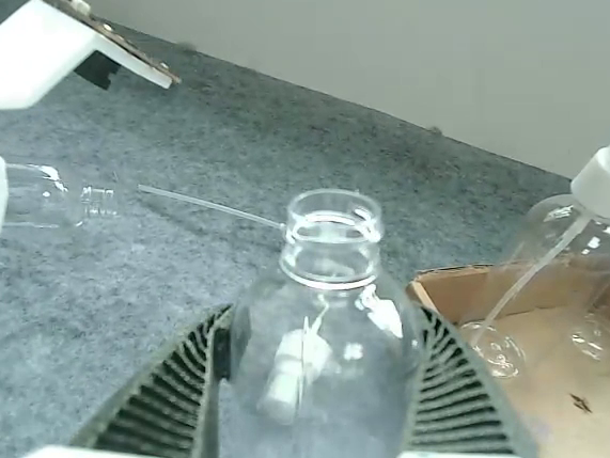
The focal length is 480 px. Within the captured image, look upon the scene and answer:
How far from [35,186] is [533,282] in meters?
0.270

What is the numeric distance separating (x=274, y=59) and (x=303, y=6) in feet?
0.181

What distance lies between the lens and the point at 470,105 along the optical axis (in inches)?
16.15

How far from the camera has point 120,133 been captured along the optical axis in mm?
339

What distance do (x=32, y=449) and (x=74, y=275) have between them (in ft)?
0.281

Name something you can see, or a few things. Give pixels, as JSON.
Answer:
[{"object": "clear bottle", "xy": [326, 275]}]

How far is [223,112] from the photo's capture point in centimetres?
38.8

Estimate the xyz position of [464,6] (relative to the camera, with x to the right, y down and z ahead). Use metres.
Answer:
(0.123, -0.171, 0.369)

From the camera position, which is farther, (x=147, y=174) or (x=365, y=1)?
(x=365, y=1)

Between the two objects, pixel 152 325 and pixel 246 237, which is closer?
pixel 152 325

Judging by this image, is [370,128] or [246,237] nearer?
[246,237]

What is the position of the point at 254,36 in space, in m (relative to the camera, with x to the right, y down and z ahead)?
(-0.046, -0.175, 0.439)

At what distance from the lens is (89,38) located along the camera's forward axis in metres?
0.141

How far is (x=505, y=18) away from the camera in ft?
1.194

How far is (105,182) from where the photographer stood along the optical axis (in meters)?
0.297

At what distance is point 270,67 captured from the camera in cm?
45.1

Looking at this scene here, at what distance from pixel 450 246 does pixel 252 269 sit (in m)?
0.134

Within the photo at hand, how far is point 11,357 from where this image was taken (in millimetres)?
203
